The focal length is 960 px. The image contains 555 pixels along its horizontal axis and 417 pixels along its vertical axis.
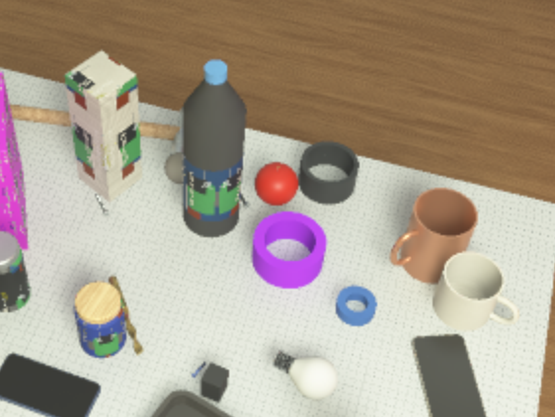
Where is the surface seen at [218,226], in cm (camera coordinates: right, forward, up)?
(-9.0, 145.1, -2.7)

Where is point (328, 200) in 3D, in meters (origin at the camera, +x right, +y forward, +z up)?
(0.080, 1.521, 0.012)

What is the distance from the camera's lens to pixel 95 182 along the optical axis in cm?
148.9

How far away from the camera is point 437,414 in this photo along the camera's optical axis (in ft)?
4.281

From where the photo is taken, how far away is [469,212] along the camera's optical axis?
1.414m

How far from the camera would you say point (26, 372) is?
4.240 feet

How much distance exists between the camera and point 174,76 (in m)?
2.650

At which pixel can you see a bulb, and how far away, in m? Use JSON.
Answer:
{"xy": [309, 374], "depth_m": 1.274}

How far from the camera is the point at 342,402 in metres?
1.313

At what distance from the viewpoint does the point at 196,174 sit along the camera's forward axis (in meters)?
1.364

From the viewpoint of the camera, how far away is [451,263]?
1.395m
